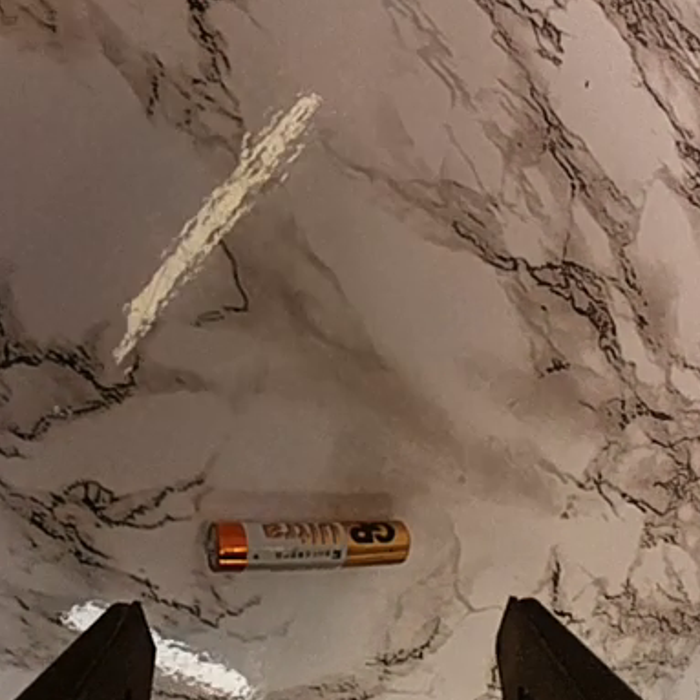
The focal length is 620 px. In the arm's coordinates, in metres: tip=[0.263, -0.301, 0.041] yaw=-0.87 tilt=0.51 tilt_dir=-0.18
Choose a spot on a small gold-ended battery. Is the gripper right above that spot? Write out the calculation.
Small gold-ended battery: pixel (240, 545)
Going straight down, the gripper lands at: (275, 571)
Error right in the image ≈ -0.006 m
Error up in the image ≈ 0.007 m
Image right, in the arm's axes = (cos(yaw), sin(yaw)) = (cos(-0.87), sin(-0.87)) = (0.645, -0.764)
Image up, in the arm's axes = (-sin(yaw), cos(yaw)) = (0.764, 0.645)
Move = error right × image right + error up × image up = -0.006 × (0.645, -0.764) + 0.007 × (0.764, 0.645) = (0.001, 0.009) m
Target = tip + move = (0.263, -0.301) + (0.001, 0.009) = (0.264, -0.292) m
Distance to move = √(0.001² + 0.009²) = 0.009 m
Lined up (within 0.02 m)? 0.009 < 0.02, so yes
